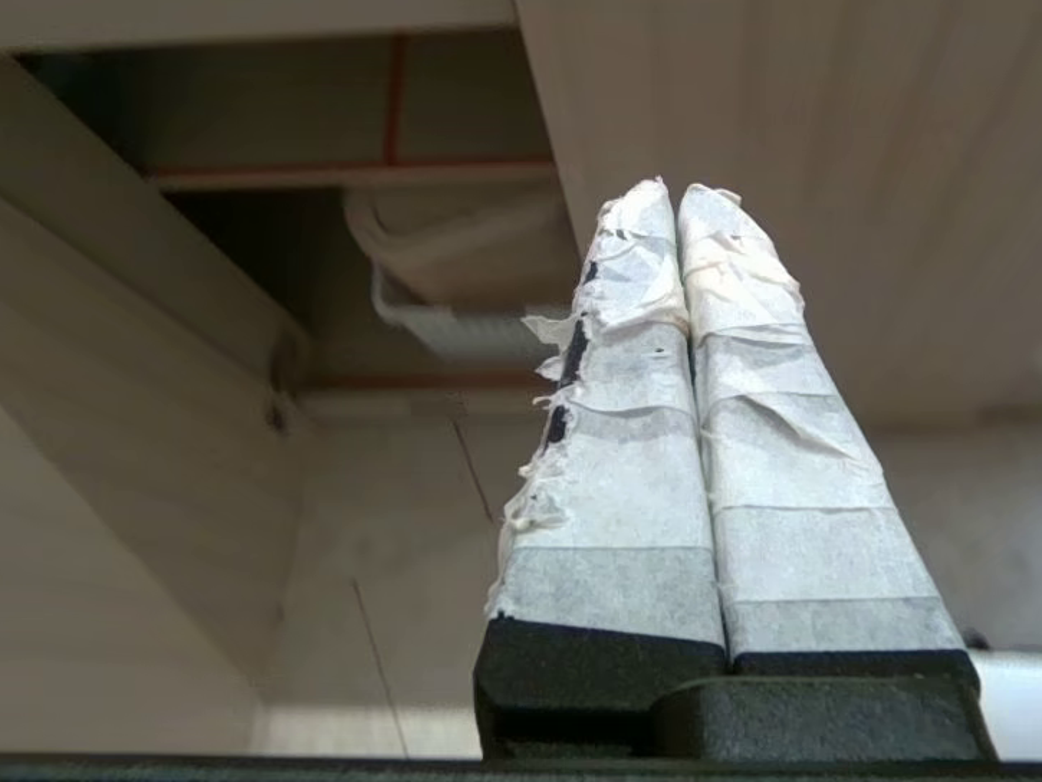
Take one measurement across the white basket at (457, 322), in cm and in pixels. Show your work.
Physical span ≈ 19.2 cm
Edge pixels: (373, 303), (542, 342)
Span in pixels = sqrt((542 - 373)^2 + (342 - 303)^2) = 173 px
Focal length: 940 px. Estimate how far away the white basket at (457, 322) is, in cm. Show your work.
Distance = focal length * physical span / span in pixels = 940 * 19.2 / 173 = 104.3 cm
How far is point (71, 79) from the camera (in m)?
0.76
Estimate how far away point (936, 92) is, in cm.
49.3
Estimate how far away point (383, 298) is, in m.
0.99
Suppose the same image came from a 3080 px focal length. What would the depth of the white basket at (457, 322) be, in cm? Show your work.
Distance = focal length * physical span / span in pixels = 3080 * 19.2 / 173 = 341.8 cm
